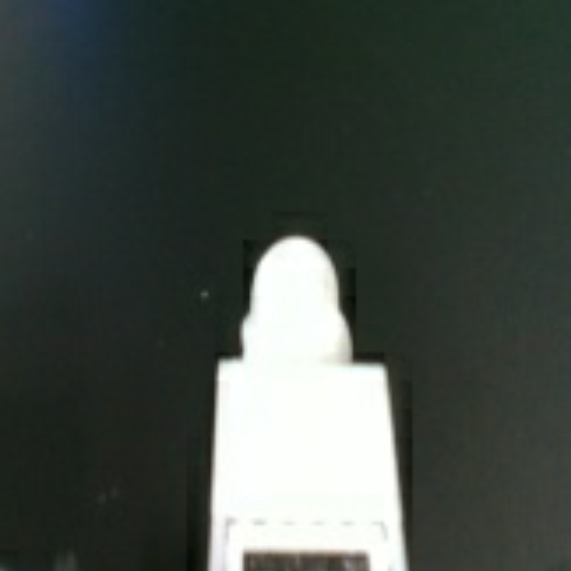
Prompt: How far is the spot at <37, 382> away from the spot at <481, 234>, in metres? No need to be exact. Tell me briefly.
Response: About 0.12 metres.

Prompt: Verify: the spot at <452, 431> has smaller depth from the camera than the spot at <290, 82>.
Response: Yes.

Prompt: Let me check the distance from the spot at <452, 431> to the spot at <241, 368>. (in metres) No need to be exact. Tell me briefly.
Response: Straight line: 0.06 metres.

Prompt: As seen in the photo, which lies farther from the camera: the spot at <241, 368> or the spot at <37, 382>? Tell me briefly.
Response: The spot at <37, 382> is further.

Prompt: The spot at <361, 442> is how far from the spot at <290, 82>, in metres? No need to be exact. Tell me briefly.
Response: Around 0.11 metres, point to point.

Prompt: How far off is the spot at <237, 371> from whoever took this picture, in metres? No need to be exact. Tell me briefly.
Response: The depth is 0.10 metres.

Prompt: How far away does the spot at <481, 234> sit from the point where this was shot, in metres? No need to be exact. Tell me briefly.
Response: Roughly 0.16 metres from the viewpoint.

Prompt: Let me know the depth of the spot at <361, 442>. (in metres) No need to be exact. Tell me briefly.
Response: 0.09 metres, roughly.

